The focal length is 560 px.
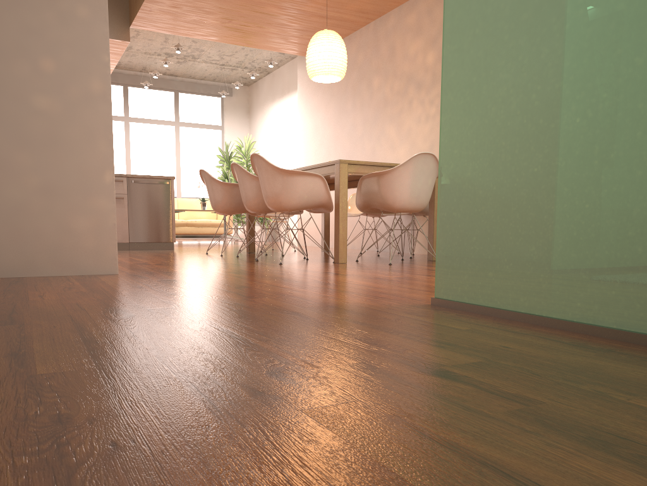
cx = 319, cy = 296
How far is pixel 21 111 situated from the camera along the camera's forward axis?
3.02 metres

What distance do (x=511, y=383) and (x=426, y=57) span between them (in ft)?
18.8

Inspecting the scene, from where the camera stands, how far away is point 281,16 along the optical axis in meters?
6.70

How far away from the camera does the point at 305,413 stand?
852mm

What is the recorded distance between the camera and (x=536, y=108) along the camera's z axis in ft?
5.32

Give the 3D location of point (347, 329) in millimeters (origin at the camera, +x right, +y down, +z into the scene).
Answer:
(79, 90, 1562)

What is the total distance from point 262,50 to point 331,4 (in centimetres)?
392

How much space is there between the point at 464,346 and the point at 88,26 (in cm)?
292

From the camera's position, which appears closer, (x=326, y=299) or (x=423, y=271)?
(x=326, y=299)

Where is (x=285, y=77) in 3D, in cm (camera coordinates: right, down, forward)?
(-64, -422, 1073)

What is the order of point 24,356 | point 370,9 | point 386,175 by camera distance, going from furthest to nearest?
point 370,9 > point 386,175 > point 24,356

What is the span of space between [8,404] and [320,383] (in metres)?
0.51

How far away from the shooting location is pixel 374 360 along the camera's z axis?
120cm

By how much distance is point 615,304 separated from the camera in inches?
56.7

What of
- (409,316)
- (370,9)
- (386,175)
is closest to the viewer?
(409,316)

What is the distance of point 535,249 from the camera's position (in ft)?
5.42

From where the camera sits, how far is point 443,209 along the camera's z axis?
2003 millimetres

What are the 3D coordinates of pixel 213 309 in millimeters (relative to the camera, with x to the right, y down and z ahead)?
(-366, 43, 1921)

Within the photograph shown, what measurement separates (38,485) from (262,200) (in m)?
4.51

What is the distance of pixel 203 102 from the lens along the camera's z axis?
39.3 feet

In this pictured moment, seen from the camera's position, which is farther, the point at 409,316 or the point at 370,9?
the point at 370,9

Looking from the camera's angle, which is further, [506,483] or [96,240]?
[96,240]

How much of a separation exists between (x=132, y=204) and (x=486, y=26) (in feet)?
18.4
